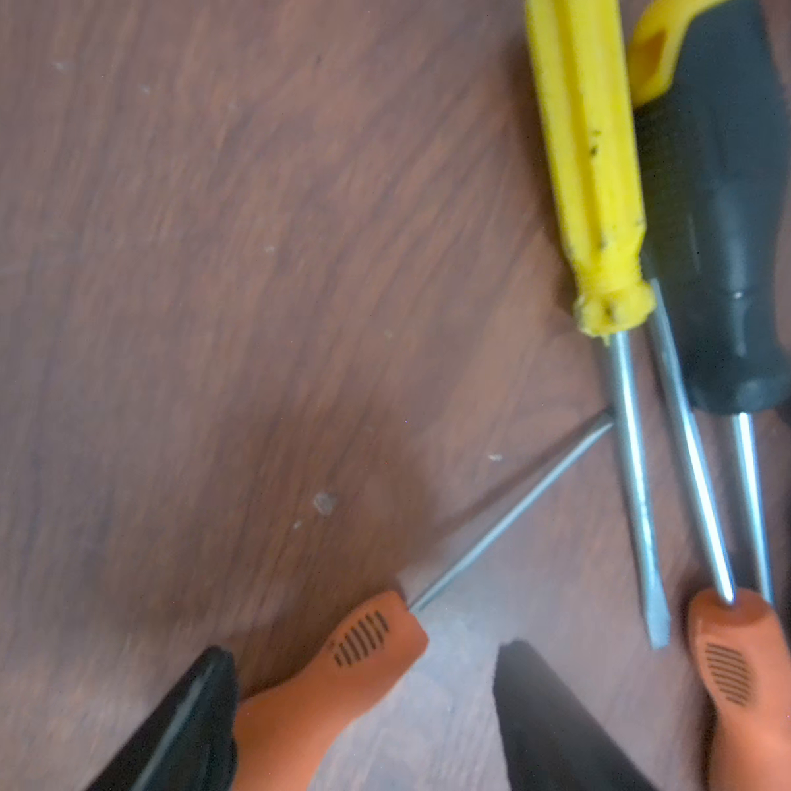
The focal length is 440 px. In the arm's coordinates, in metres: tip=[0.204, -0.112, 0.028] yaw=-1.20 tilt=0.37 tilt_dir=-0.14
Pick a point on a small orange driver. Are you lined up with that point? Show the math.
Small orange driver: pixel (294, 716)
Where the gripper would land: (363, 627)
Error right in the picture ≈ -0.017 m
Error up in the picture ≈ -0.016 m
Picture right, in the arm's axes = (cos(yaw), sin(yaw)) = (cos(-1.20), sin(-1.20)) = (0.362, -0.932)
Picture up, in the arm's axes = (-sin(yaw), cos(yaw)) = (0.932, 0.362)
Move = error right × picture right + error up × picture up = -0.017 × (0.362, -0.932) + (-0.016) × (0.932, 0.362) = (-0.021, 0.010) m
New position = tip + move = (0.204, -0.112) + (-0.021, 0.010) = (0.183, -0.102) m
Distance to move = √((-0.021)² + 0.010²) = 0.023 m
Lined up (within 0.02 m)? 0.023 ≥ 0.02, so no
